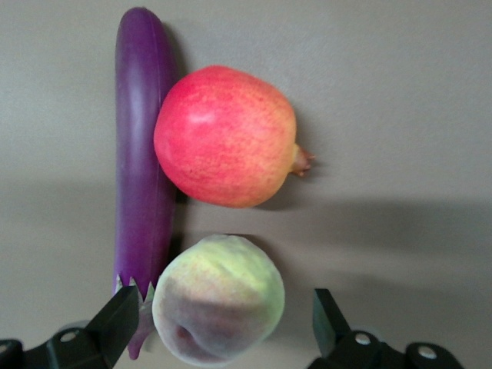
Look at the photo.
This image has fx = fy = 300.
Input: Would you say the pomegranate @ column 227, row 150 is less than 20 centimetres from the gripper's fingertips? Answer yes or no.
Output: Yes.
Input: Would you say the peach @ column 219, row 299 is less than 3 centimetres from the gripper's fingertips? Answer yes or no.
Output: Yes.
